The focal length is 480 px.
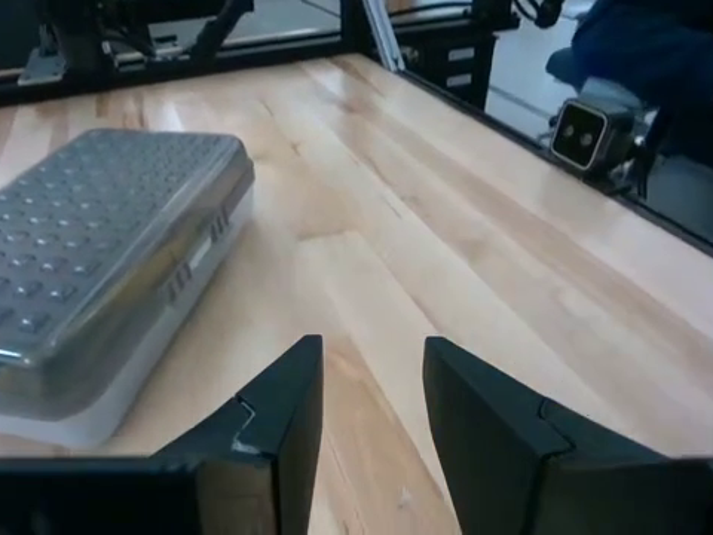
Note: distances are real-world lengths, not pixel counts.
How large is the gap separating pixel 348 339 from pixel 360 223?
10.0cm

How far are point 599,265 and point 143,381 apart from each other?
0.253 metres

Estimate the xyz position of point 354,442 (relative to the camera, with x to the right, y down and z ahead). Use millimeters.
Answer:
(-1, 71, 196)

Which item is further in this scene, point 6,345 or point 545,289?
point 545,289

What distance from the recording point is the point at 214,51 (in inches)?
22.63

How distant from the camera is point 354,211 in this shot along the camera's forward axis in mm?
327

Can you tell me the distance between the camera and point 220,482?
0.037 metres

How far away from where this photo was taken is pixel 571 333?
0.244 metres

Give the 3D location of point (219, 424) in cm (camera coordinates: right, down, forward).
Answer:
(-1.9, 2.2, 6.5)

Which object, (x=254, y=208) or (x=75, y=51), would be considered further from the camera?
(x=75, y=51)

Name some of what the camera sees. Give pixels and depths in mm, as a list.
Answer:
- blue sleeve (682, 60): 609 mm

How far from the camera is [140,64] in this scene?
0.556 m

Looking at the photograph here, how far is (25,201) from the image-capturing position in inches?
9.19

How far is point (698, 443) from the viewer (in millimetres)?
199

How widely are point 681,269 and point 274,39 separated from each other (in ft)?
1.772

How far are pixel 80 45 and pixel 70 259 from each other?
0.471 m

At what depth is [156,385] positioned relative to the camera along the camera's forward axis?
21.8 cm

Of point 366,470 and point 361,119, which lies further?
point 361,119
